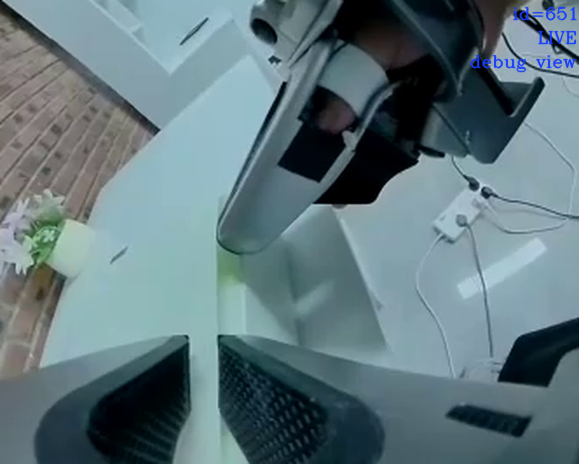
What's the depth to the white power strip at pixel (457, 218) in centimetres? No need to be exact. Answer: 82 cm
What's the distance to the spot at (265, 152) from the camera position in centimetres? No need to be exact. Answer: 10 cm
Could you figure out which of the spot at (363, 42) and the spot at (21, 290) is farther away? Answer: the spot at (21, 290)
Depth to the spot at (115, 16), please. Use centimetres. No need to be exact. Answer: 75 cm
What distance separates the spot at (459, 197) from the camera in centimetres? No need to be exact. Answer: 84 cm
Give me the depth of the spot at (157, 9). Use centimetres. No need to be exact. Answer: 139 cm
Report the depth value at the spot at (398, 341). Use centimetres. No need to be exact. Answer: 76 cm
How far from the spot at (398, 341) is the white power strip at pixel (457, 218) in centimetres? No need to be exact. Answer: 41 cm
